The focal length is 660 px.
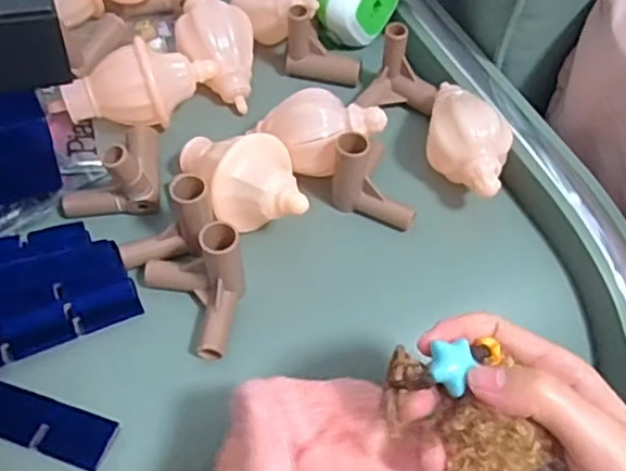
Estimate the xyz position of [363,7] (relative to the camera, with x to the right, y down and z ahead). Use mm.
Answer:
(35, -157, 456)

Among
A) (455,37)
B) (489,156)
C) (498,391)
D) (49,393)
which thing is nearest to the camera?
(498,391)

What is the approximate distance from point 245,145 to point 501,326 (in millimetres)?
171

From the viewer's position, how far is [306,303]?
0.382 meters

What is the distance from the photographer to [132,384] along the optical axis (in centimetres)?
33.3

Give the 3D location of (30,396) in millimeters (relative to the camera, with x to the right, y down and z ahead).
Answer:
(-135, 77, 330)

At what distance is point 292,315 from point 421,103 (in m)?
0.173

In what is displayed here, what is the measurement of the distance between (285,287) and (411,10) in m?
0.238

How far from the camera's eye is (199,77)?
0.423m

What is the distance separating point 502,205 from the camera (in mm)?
407

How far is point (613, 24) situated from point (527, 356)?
9.72 inches

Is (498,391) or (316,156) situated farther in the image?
(316,156)

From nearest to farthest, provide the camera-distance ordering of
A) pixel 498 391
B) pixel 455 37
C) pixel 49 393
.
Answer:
pixel 498 391
pixel 49 393
pixel 455 37

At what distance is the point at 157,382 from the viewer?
1.099 ft

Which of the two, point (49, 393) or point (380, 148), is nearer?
point (49, 393)

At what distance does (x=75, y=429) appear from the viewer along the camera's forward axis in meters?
0.320

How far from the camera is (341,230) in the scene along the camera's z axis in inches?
15.62

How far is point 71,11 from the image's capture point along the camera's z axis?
0.481m

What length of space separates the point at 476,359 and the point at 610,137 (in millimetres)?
241

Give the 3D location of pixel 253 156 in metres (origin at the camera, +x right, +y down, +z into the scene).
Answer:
(-0.032, -0.042, 0.361)

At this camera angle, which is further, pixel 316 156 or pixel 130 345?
pixel 316 156

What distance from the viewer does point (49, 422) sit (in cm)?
32.1

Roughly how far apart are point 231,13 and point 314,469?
0.297 metres
